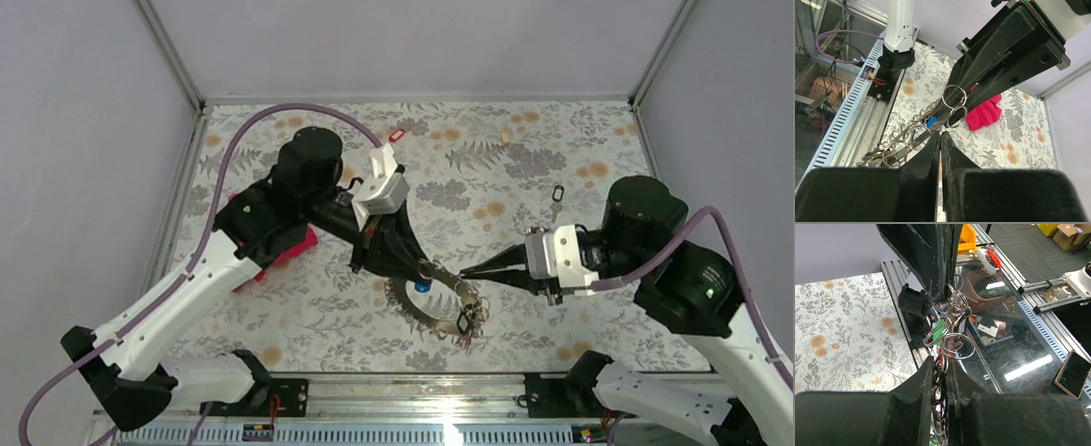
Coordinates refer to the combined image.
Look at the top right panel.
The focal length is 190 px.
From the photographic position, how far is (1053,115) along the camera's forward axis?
939 mm

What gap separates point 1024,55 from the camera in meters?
0.173

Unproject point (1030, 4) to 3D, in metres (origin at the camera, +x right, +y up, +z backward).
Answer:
(0.072, 0.088, -0.156)

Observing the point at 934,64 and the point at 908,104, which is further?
the point at 934,64

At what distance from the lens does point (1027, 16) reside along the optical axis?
0.150 m

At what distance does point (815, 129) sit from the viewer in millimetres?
518

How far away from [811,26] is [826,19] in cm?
6.9

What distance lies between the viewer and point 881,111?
1.875 ft

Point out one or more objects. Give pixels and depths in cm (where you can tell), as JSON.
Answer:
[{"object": "small split ring", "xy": [956, 116]}, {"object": "blue tag", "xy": [932, 121], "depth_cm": 19.3}, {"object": "magenta cloth", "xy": [984, 113], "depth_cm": 70.5}]

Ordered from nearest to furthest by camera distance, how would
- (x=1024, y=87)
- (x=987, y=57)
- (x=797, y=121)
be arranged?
(x=987, y=57) < (x=797, y=121) < (x=1024, y=87)

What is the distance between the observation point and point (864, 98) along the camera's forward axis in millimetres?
567

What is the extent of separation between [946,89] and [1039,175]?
0.560ft

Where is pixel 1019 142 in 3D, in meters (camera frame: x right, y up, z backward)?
(0.309, -0.125, -0.764)

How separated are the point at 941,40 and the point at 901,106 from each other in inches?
15.83

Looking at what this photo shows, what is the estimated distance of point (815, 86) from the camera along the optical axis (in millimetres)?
958

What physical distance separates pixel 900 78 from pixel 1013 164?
0.502 metres

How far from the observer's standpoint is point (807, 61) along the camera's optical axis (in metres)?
0.940

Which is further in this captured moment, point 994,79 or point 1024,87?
point 1024,87
